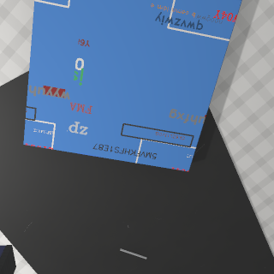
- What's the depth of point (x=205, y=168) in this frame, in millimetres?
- Around 464 mm.
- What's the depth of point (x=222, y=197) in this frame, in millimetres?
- Around 485 mm.
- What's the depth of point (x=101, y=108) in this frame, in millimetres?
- Around 400 mm.
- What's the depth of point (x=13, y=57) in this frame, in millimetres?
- Around 393 mm.
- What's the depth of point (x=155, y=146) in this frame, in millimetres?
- Around 425 mm.
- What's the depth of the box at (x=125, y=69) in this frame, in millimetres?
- Around 383 mm.
